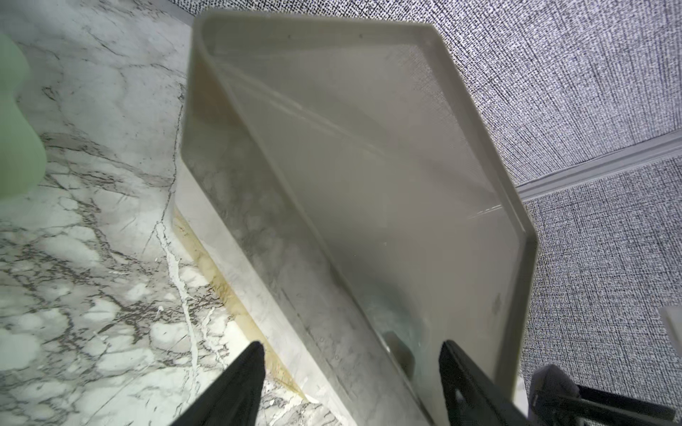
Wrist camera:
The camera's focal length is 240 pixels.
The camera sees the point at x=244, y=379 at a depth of 75 mm.
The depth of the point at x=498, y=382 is 134 mm.
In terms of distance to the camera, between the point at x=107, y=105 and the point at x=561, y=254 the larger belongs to the point at x=561, y=254.
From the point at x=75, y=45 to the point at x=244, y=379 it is 322 mm.
